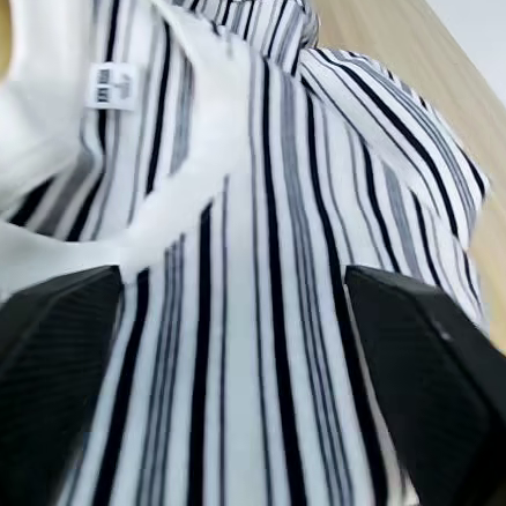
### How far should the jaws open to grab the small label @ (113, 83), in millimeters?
18 mm

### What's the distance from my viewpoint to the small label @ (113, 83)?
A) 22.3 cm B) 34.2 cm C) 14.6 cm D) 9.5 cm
C

